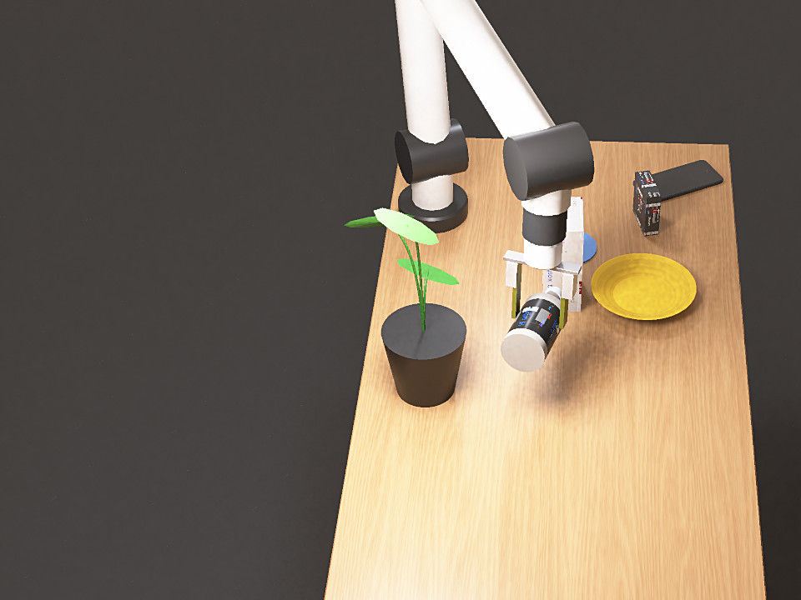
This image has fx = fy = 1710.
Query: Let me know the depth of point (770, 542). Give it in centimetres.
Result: about 334 centimetres
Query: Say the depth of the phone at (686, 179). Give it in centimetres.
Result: about 311 centimetres
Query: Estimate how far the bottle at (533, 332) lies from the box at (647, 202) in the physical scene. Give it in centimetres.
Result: about 50 centimetres
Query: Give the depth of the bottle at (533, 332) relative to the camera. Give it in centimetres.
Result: about 256 centimetres
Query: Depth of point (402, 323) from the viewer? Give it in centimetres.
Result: about 266 centimetres
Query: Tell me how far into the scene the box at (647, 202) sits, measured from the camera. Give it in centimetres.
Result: about 295 centimetres
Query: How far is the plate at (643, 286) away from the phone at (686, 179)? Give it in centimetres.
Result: about 31 centimetres
